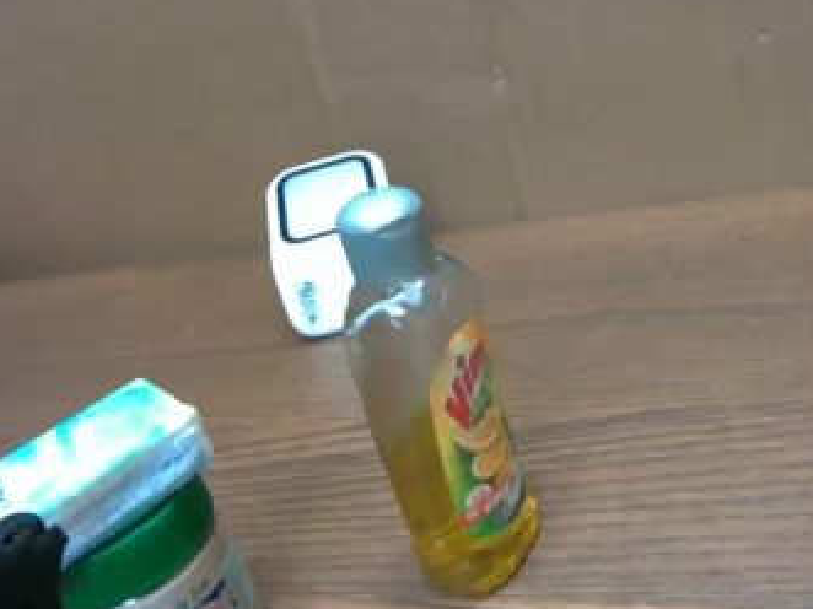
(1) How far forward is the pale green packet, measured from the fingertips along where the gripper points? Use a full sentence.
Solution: The along-axis distance from the fingertips to the pale green packet works out to 14.7 cm.
